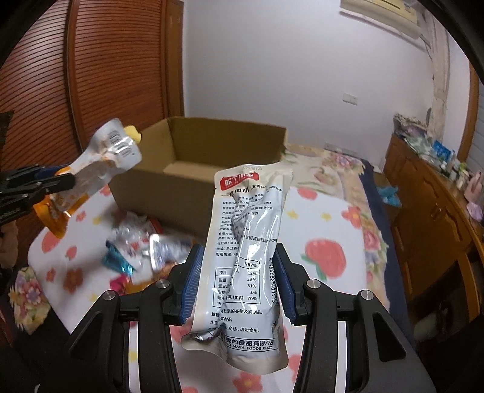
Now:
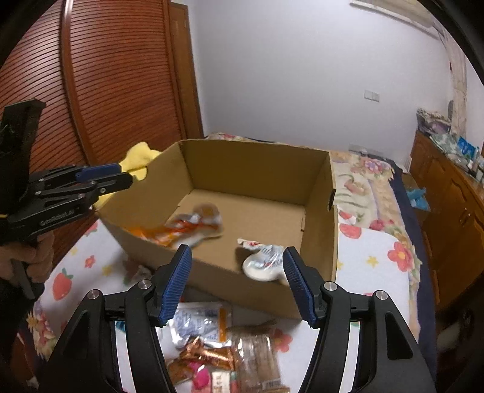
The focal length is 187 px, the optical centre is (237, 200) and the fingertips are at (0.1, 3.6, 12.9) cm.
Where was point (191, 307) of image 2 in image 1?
[168, 238]
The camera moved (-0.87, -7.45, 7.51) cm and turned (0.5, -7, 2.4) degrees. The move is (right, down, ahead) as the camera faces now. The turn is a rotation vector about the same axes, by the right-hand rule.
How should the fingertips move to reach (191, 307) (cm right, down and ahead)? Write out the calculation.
Same point in image 1: (168, 238)
Lens distortion: too large to triangulate
Depth ≈ 21.1 cm
Right of the camera ≈ -6.1 cm
Down from the camera ≈ 14.1 cm
Offset = (right, down, depth) - fingertips = (-6.1, 14.1, 21.1) - (0.1, 3.6, 12.9) = (-6.2, 10.5, 8.2) cm
Between the fingers? no
